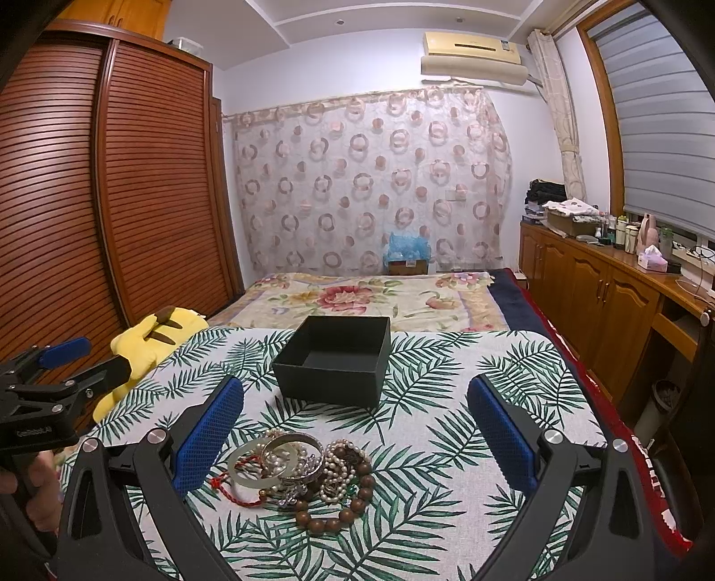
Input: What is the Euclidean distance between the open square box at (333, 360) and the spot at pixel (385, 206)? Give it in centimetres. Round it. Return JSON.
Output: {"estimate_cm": 192}
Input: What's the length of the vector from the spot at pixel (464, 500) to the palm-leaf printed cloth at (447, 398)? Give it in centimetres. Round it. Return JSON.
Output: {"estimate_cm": 14}
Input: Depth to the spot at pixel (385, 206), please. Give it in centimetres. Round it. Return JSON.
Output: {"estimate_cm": 210}
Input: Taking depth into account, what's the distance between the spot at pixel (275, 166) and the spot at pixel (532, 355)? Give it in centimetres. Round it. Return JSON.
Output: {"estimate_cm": 230}
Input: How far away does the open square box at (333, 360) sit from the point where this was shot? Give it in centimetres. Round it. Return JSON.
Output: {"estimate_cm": 41}
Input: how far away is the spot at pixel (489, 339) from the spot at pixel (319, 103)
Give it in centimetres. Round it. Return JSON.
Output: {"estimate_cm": 225}
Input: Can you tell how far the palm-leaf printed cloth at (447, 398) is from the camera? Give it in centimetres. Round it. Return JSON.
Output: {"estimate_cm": 31}
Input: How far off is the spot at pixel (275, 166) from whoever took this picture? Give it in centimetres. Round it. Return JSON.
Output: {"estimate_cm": 205}
